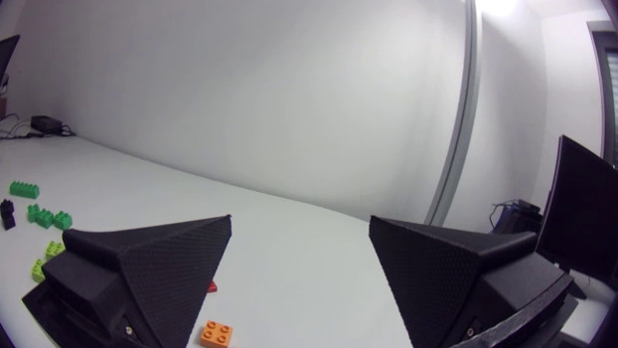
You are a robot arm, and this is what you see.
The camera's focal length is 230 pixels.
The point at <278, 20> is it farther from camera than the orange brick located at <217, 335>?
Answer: Yep
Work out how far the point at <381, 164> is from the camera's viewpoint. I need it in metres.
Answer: 0.844
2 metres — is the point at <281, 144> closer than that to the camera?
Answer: Yep
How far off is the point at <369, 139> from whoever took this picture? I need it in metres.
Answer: 0.815
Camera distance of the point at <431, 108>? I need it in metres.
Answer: 0.817
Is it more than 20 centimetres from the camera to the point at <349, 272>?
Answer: Yep
